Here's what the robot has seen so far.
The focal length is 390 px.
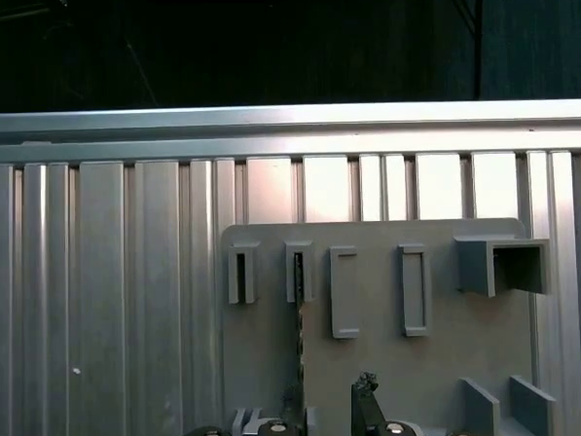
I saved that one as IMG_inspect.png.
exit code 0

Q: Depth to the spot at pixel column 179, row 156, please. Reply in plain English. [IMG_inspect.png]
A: The camera sees the spot at pixel column 179, row 156 at a depth of 0.272 m.
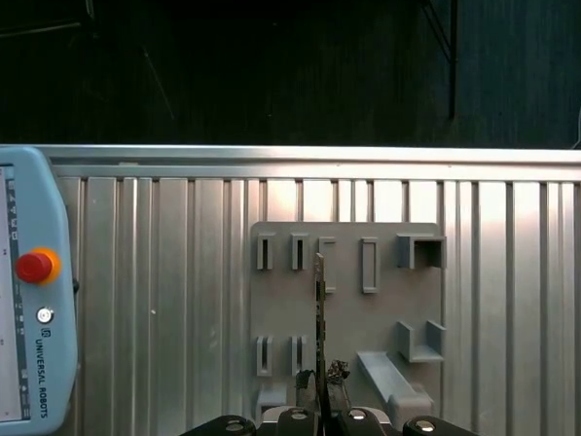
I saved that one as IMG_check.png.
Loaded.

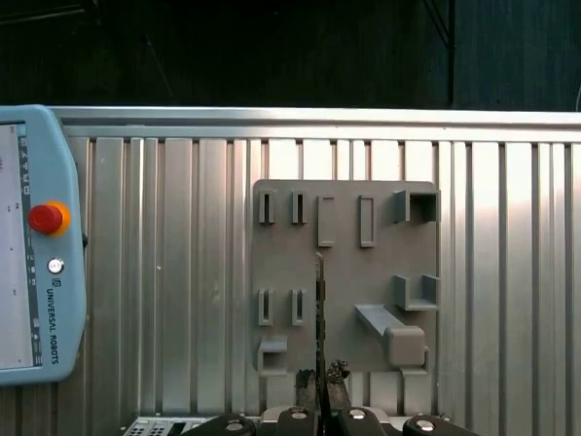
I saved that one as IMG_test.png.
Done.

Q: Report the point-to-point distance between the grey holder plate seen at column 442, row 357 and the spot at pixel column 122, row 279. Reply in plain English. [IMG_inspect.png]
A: A string stretched from the grey holder plate seen at column 442, row 357 to the spot at pixel column 122, row 279 would measure 0.226 m.
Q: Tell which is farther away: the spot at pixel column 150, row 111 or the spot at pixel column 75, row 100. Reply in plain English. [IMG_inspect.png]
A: Between the spot at pixel column 150, row 111 and the spot at pixel column 75, row 100, the more distant from the lens is the spot at pixel column 75, row 100.
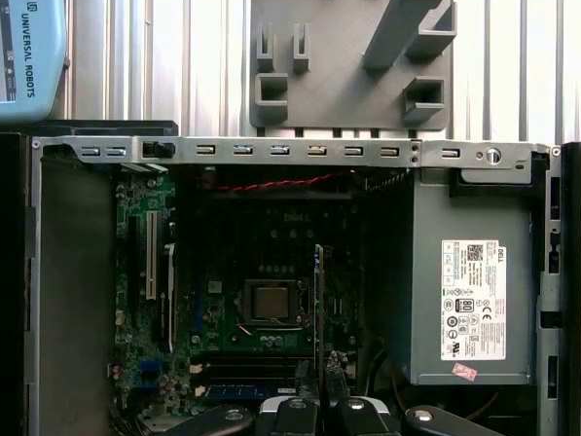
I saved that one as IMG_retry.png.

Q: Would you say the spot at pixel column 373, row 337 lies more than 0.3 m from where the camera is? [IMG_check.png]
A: yes
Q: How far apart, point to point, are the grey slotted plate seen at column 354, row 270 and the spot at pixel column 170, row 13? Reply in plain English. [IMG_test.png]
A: Measured in 3D, the distance from the grey slotted plate seen at column 354, row 270 to the spot at pixel column 170, row 13 is 1.211 m.
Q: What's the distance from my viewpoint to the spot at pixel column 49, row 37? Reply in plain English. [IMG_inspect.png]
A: From where the picture was taken, the spot at pixel column 49, row 37 is about 1.069 m away.
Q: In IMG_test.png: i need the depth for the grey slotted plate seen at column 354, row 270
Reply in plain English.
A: The distance from the camera to the grey slotted plate seen at column 354, row 270 is 0.434 m.
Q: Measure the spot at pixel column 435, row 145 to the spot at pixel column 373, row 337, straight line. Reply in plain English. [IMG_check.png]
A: Taking depth into account, the spot at pixel column 435, row 145 and the spot at pixel column 373, row 337 are 0.984 m apart.
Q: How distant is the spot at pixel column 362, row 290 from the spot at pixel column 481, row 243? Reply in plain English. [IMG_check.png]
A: The segment joining the spot at pixel column 481, row 243 and the spot at pixel column 362, row 290 has a length of 0.147 m.
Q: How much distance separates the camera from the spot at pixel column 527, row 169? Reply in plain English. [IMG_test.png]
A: Seen from the camera, the spot at pixel column 527, row 169 lies at a depth of 0.449 m.
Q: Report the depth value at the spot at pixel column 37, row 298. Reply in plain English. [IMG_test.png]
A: The distance from the camera to the spot at pixel column 37, row 298 is 0.401 m.
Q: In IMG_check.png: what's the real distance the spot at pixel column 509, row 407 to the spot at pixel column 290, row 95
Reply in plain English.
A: The spot at pixel column 509, row 407 and the spot at pixel column 290, row 95 are 1.057 m apart.
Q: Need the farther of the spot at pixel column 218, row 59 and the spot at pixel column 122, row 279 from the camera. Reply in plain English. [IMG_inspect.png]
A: Comparing the spot at pixel column 218, row 59 with the spot at pixel column 122, row 279, the object at greater depth is the spot at pixel column 218, row 59.
